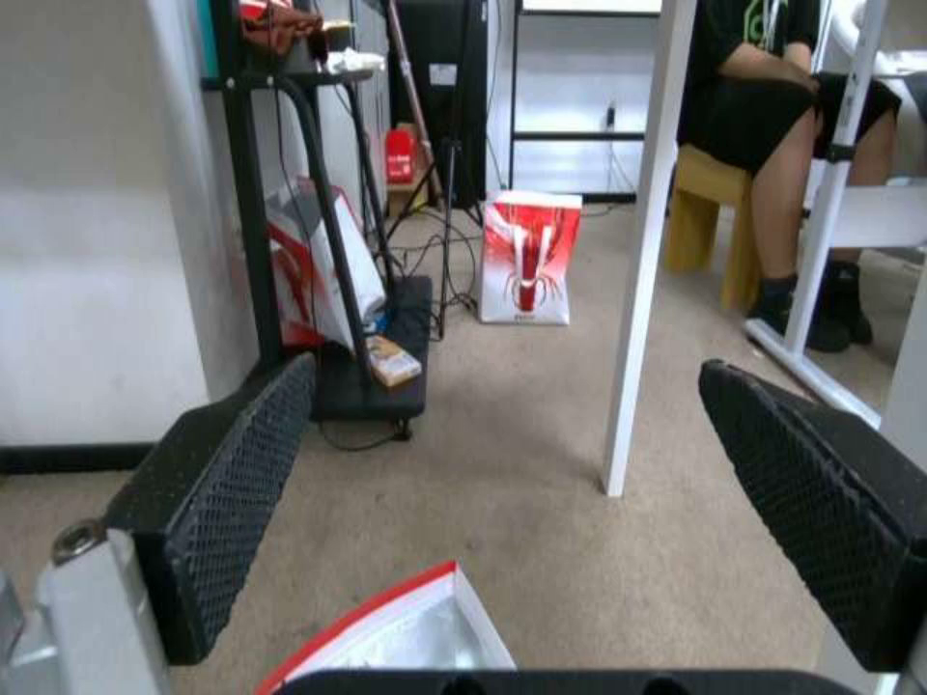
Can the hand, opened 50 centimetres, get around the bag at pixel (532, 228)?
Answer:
Yes.
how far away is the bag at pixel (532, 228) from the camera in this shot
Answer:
140 centimetres.
